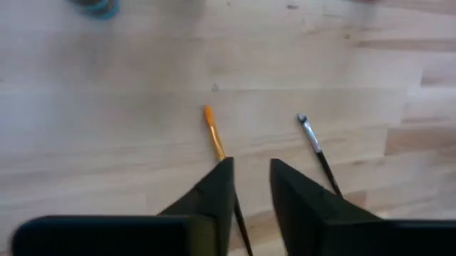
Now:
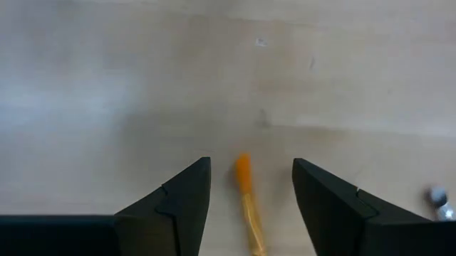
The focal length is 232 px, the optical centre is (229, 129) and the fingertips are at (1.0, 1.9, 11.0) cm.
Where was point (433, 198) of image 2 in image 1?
[300, 119]
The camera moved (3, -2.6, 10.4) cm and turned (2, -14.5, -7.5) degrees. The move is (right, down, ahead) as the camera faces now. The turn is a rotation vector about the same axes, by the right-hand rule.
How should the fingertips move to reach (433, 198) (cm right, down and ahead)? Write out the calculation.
Same point in image 1: (300, 119)
Lens distortion: small
Without the rotation = (300, 119) rotated by (-2, 14.5, 7.5) degrees = (371, 141)
Disparity in x = 371 - 433 = -62 px
Pixels from centre = 371 - 229 = 142 px
Depth = (focal length * move right - pixels from centre * move ahead) / disparity = (232 * 3 - 142 * 10.4) / (-62) = (696 - 1476.8) / (-62) = -780.8 / (-62) = 12.6 cm
Right of the camera: about 11.3 cm
Down from the camera: about 3.8 cm
From the fingertips = (right, down, depth) - fingertips = (11.3, 3.8, 12.6) - (1.0, 1.9, 11.0) = (10.3, 1.9, 1.6) cm
Is that point where the fingertips would close? no
